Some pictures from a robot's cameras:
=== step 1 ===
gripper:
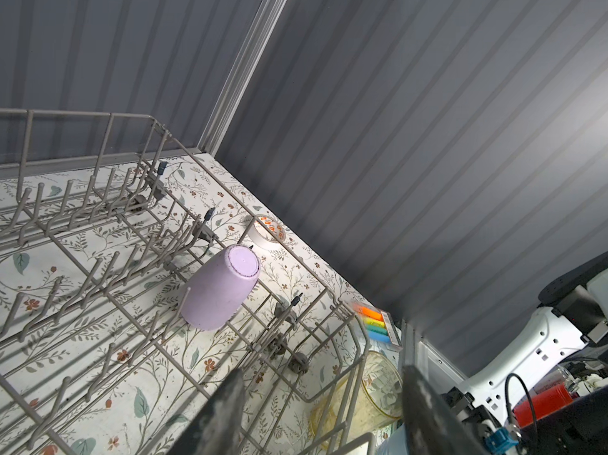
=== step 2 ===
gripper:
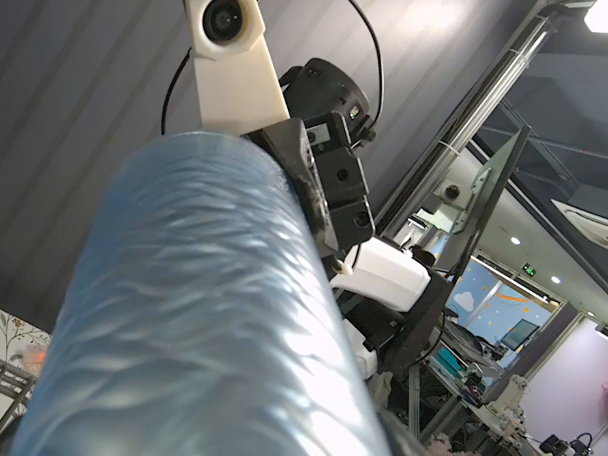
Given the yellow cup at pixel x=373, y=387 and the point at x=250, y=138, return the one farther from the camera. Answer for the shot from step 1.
point at x=250, y=138
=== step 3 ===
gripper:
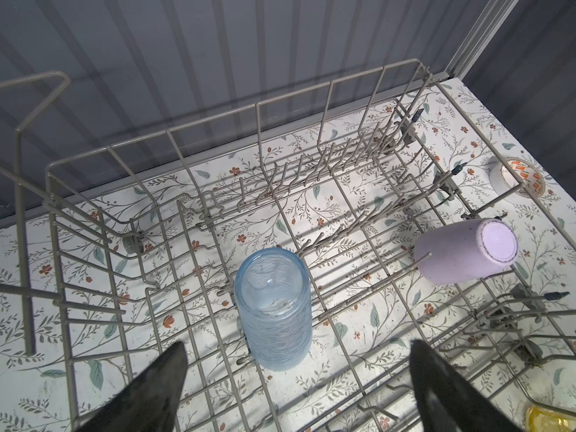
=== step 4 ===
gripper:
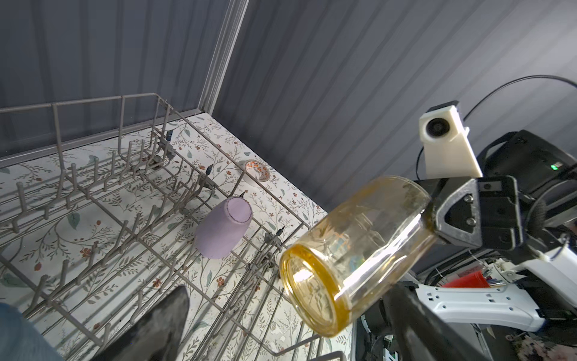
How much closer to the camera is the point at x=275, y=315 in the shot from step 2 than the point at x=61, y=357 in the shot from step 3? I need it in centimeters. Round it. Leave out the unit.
25
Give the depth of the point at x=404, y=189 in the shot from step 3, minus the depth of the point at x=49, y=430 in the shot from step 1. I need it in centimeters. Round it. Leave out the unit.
19
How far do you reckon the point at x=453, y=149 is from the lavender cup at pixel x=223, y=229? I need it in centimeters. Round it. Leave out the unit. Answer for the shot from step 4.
32
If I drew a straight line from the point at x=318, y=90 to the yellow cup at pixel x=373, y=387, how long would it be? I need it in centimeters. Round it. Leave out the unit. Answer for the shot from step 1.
60
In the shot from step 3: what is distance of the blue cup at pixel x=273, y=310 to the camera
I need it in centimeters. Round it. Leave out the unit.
20
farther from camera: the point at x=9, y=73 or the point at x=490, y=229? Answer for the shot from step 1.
point at x=490, y=229
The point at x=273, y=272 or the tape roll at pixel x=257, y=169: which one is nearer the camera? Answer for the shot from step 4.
point at x=273, y=272
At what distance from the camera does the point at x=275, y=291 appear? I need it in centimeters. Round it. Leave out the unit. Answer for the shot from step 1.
58
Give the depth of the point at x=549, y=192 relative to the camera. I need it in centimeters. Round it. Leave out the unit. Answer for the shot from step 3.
47
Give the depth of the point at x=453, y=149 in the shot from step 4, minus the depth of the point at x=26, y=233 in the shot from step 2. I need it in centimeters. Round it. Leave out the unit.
-39
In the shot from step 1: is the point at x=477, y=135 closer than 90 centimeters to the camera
yes
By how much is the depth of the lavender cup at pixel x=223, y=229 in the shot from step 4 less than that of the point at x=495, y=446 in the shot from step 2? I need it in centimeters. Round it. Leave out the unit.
292
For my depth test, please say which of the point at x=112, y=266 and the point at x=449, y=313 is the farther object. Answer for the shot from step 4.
point at x=449, y=313
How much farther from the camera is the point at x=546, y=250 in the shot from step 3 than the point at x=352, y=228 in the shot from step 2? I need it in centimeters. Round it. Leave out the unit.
18
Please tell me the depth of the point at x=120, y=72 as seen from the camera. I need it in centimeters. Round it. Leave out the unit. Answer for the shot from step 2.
59
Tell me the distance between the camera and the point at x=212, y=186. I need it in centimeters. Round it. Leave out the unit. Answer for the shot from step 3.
44
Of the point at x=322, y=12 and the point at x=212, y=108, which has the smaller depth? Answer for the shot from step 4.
point at x=322, y=12
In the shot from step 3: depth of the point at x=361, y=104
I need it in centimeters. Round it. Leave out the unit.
57
